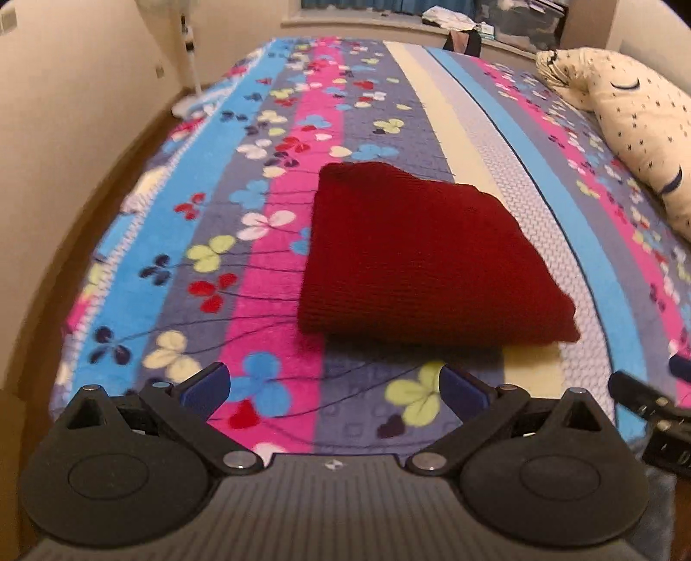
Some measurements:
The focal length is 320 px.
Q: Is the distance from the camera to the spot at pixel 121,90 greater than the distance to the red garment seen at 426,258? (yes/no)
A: Yes
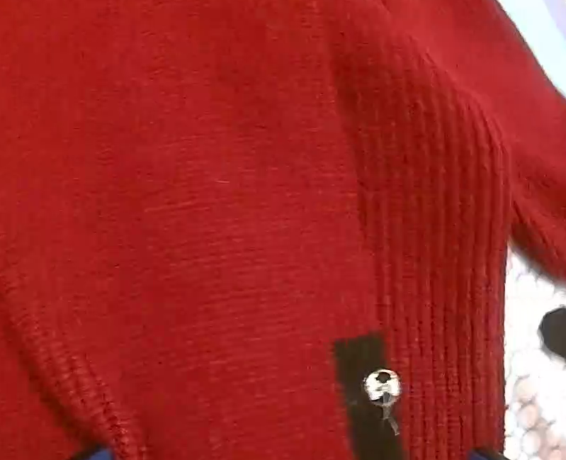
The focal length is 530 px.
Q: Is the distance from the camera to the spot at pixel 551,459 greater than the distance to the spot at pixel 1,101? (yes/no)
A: Yes
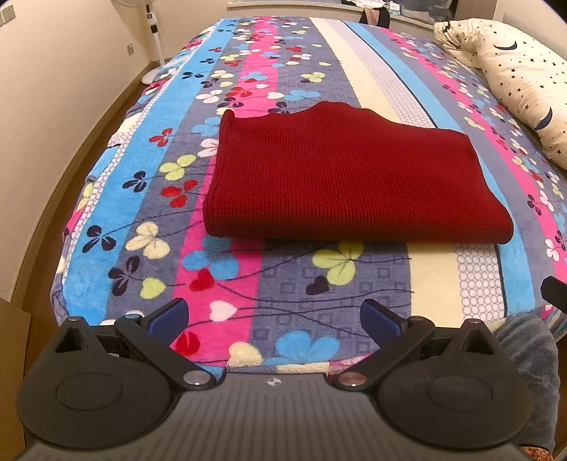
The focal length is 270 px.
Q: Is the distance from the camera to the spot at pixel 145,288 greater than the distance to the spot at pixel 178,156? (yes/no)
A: No
